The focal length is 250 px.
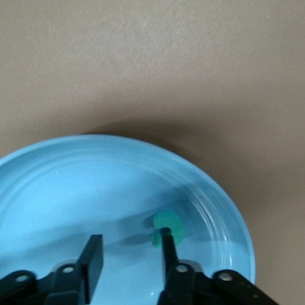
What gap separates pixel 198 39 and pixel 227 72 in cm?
2.6

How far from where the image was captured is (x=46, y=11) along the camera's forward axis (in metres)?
0.136

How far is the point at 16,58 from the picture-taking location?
142mm

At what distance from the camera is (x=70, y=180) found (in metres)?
0.158

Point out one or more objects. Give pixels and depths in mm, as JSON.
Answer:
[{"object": "blue plate", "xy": [37, 190], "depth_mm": 158}]

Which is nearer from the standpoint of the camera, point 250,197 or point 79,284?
point 79,284

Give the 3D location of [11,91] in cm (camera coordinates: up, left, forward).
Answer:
(3.7, 8.5, 14.6)

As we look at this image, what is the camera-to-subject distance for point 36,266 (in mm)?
174

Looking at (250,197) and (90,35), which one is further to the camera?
(250,197)

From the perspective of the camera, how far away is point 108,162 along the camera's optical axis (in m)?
0.155

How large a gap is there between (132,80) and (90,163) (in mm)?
57

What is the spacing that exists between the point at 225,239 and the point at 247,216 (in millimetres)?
26

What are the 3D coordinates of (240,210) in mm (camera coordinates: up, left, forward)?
(-41, -63, 176)

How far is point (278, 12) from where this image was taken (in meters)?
0.142

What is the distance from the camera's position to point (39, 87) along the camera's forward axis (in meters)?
0.147

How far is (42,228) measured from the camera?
0.167 m

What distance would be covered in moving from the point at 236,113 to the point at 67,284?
0.132 m
